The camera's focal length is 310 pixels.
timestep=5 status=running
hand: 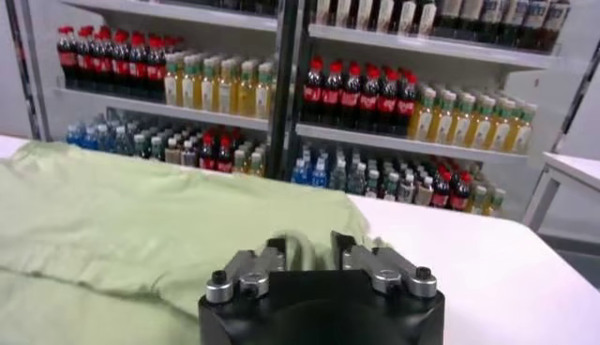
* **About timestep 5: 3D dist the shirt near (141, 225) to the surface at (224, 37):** 1.26 metres.
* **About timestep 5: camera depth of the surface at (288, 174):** 1.27 metres.
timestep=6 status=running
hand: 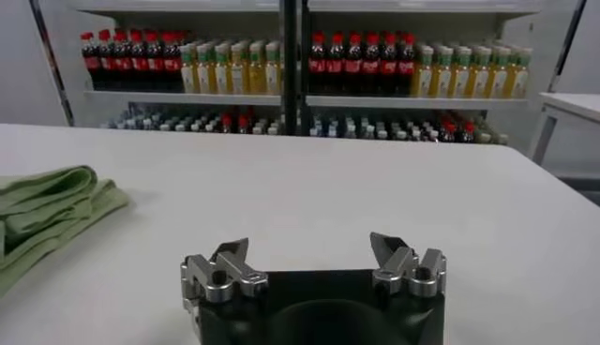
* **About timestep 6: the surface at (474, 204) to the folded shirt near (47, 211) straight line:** 0.52 metres.
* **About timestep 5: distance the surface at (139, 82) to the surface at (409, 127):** 1.08 metres.
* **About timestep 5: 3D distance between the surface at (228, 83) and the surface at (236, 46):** 0.34 metres.
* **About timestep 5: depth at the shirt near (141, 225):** 0.36 metres.
